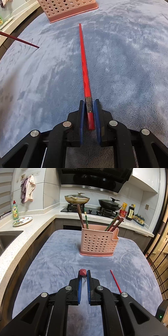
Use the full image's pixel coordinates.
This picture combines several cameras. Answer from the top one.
Q1. Which is closer: pixel (32,106), pixel (98,138)?
A1. pixel (98,138)

Q2. What's the camera-distance offset of pixel (23,70) beyond pixel (96,73) (centimetres)? Leave out the unit.
A2. 7

Q3. Where along the depth axis is pixel (13,144), counting from the camera (centimetres)? Leave out the unit.
A3. 13

Q4. Based on this photo, what's the distance between pixel (23,70) and pixel (9,113) (centimetres)? Leave out the unit.
A4. 11

Q5. Would you say pixel (156,66) sits under 30 cm away from the camera?
A5. Yes

Q6. Tell me the distance from the viewpoint to pixel (9,113). (Unit: centimetres) Leave out the unit.
A6. 17

Q7. how far between pixel (156,66) and pixel (32,106)
(Unit: centimetres) Leave out the unit.
A7. 20

